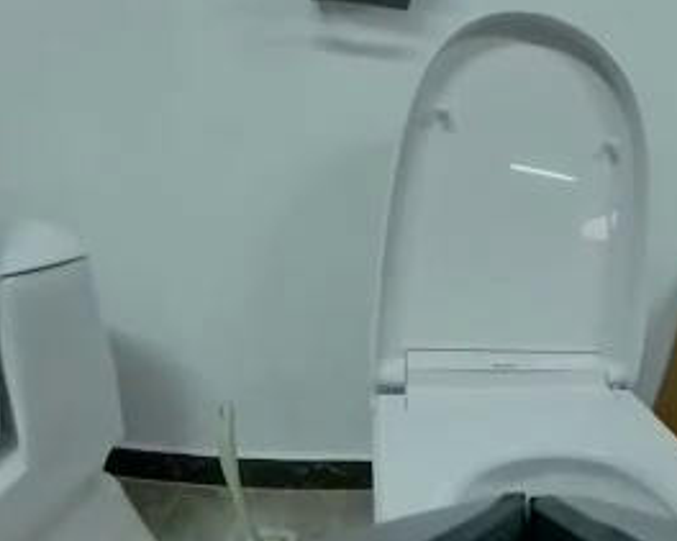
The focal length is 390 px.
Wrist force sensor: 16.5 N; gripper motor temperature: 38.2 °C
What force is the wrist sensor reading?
16.5 N
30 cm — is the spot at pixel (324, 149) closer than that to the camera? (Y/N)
N
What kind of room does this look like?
A bathroom
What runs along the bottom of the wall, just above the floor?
A black baseboard strip
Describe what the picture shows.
A white toilet with its lid raised stands against a pale wall, with another white fixture to the left, a thin pale handle standing between them, and dark gripper tips at the bottom edge.
